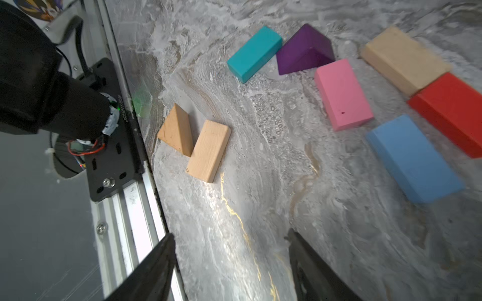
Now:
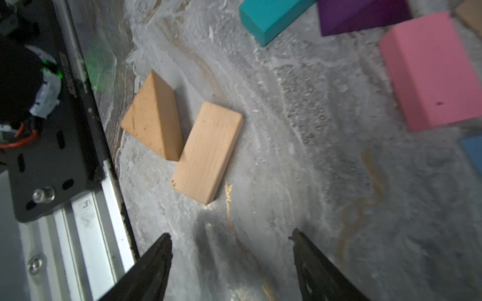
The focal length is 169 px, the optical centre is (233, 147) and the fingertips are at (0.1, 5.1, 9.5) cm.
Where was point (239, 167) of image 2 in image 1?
[228, 160]
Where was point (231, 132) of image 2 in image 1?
[221, 137]
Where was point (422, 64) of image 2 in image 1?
[333, 90]
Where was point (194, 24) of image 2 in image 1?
[200, 72]
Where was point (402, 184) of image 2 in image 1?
[331, 164]
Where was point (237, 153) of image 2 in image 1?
[227, 151]
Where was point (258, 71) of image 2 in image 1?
[240, 99]
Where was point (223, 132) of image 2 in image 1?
[217, 137]
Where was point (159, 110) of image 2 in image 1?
[179, 126]
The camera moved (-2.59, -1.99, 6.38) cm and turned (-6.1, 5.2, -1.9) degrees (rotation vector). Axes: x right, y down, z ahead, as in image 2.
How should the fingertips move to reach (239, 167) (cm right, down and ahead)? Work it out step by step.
Same point in image 1: (228, 160)
Lens distortion: small
Corrected for the turn = (228, 160) rotated by (6.1, -5.2, 1.9) degrees = (212, 142)
Disparity in x = 212 - 239 = -27 px
Pixels from centre = 212 - 233 = -21 px
Depth = (focal length * move right - pixels from centre * move ahead) / disparity = (169 * (-2.59) - (-21) * 6.38) / (-27) = (-437.71 - (-133.98)) / (-27) = -303.73 / (-27) = 11.2 cm
Right of the camera = (x - centre x) * depth / focal length = (239 - 233) * 11.2 / 169 = 0.4 cm
Down from the camera = (y - centre y) * depth / focal length = (167 - 147) * 11.2 / 169 = 1.3 cm
Offset = (right, down, depth) - fingertips = (0.4, 1.3, 11.2) - (0.1, 5.1, 9.5) = (0.3, -3.8, 1.7) cm
Between the fingers? no
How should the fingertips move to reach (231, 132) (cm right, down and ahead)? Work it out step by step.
Same point in image 1: (221, 137)
Lens distortion: small
Corrected for the turn = (221, 137) rotated by (6.1, -5.2, 1.9) degrees = (206, 118)
Disparity in x = 206 - 231 = -25 px
Pixels from centre = 206 - 233 = -27 px
Depth = (focal length * move right - pixels from centre * move ahead) / disparity = (169 * (-2.59) - (-27) * 6.38) / (-25) = (-437.71 - (-172.26)) / (-25) = -265.45 / (-25) = 10.6 cm
Right of the camera = (x - centre x) * depth / focal length = (231 - 233) * 10.6 / 169 = -0.1 cm
Down from the camera = (y - centre y) * depth / focal length = (132 - 147) * 10.6 / 169 = -0.9 cm
Offset = (right, down, depth) - fingertips = (-0.1, -0.9, 10.6) - (0.1, 5.1, 9.5) = (-0.2, -6.0, 1.1) cm
Between the fingers? no
